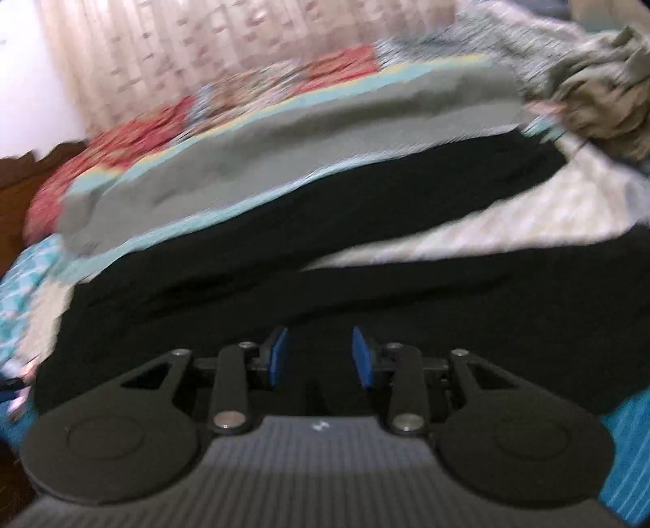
(1) From where this photo was taken, how far away is the surface at (398,28)?
Solution: 34.5 inches.
(2) Work out how far the surface at (421,111) is from the camera's viewpoint.
Solution: 19.1 inches.
(3) depth of the surface at (89,96)
Solution: 39.0 inches.
(4) how far away is the surface at (384,207) from the camera in this shot
Solution: 11.6 inches.
(5) how far away is the surface at (297,23) from the camera in this shot
Solution: 36.4 inches.
(6) What is the true 3D distance from the surface at (421,111) to the surface at (297,23)?
Solution: 33.7 inches.
(7) Could you estimate how far the surface at (107,86) is from the camera?
Solution: 38.7 inches.
